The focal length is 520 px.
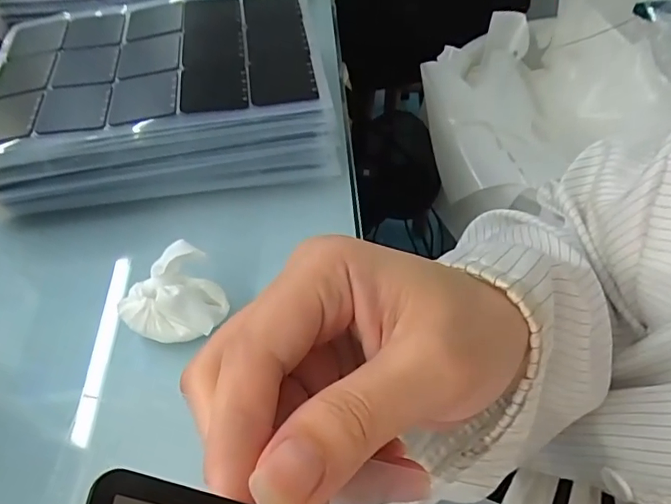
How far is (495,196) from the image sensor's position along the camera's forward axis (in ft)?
2.33

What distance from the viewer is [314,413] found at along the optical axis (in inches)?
4.96

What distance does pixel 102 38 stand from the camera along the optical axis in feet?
1.47

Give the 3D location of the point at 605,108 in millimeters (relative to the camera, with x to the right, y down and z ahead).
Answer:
(405, -215, 818)

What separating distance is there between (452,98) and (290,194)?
58.7 centimetres

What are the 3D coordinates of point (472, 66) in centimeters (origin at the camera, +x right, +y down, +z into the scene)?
(23.3, -31.7, 91.8)

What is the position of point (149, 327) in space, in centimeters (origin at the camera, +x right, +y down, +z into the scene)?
(-11.5, 4.7, 31.4)

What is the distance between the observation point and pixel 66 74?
411 millimetres

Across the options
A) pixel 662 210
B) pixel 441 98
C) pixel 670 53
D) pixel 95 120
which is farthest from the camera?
pixel 441 98

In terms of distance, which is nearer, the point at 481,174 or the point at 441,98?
the point at 481,174

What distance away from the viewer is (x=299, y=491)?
115 mm

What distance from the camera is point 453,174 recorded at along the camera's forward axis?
2.478 feet

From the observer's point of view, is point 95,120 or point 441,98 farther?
point 441,98

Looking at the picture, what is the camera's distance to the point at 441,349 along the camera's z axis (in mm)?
139

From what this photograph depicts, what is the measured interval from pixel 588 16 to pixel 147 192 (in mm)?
806

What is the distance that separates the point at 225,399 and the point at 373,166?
2.464 feet

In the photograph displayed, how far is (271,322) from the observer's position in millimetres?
137

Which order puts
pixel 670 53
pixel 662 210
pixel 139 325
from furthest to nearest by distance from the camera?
pixel 670 53, pixel 139 325, pixel 662 210

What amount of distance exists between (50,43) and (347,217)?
0.30m

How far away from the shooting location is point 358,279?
0.500ft

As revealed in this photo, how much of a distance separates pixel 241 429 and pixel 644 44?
875 mm

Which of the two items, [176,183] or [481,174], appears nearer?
[176,183]

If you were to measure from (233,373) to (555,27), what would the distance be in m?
1.01
